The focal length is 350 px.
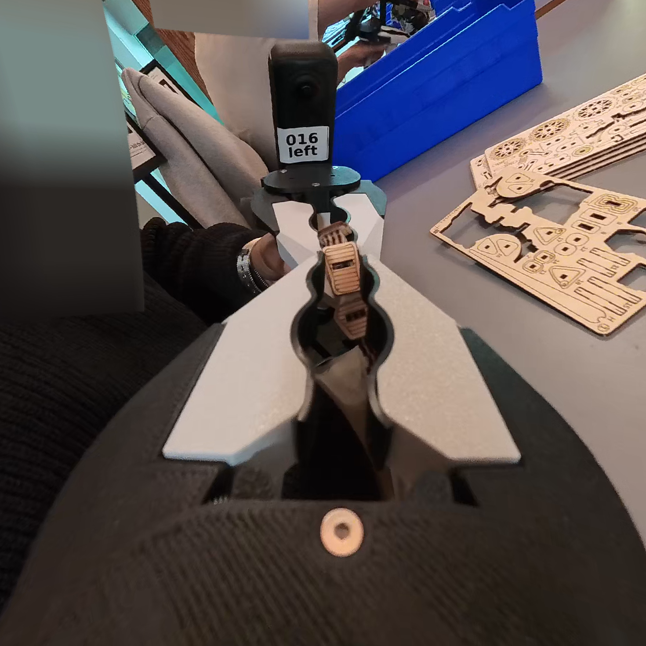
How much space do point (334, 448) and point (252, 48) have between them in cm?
96.8

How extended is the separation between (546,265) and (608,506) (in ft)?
0.65

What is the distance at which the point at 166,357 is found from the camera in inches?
10.50

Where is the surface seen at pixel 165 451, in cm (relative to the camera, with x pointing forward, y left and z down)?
(6.9, 2.8, 2.2)

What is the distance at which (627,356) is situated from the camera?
166 mm

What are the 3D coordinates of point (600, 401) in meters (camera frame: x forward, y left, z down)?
(0.162, -0.130, 0.036)

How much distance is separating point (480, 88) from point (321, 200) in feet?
1.02

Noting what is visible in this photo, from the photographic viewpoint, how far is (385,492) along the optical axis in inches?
8.03

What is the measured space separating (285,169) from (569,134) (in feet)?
0.80

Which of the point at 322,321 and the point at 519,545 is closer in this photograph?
the point at 519,545

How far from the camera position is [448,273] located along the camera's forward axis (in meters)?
0.28

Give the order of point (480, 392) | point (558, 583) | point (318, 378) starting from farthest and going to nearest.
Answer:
point (318, 378)
point (480, 392)
point (558, 583)

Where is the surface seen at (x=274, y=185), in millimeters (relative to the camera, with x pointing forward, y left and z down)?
(242, 34, -98)

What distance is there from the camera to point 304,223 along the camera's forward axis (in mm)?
207

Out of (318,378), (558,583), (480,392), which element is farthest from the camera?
(318,378)

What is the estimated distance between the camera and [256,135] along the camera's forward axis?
988 millimetres

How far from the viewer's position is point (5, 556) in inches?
5.59

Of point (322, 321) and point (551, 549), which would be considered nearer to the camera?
point (551, 549)

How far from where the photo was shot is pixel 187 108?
883 millimetres

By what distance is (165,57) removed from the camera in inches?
181.83

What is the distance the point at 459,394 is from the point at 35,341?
20.2cm

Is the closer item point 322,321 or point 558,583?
point 558,583
